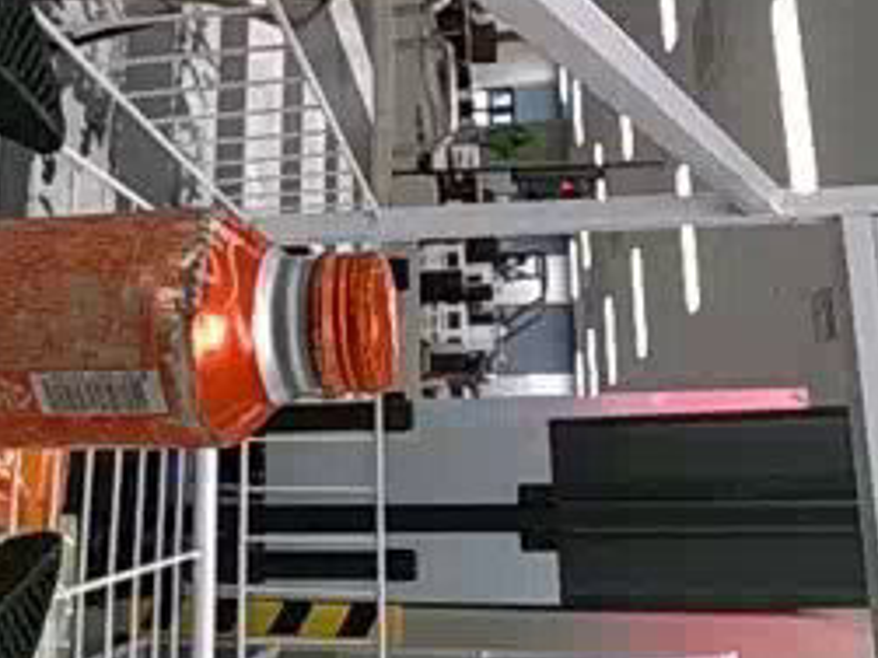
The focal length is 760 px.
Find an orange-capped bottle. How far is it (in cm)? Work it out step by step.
Position in the image: (124, 330)
Edge pixels: (138, 215), (138, 442)
Apparent span = 442 - 215 = 227 px
True span ~ 5.8 cm
Depth = focal length * true span / apparent span = 760 * 5.8 / 227 = 19.4 cm
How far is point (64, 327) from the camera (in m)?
0.182
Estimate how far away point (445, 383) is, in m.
8.067
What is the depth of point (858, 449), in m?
0.377
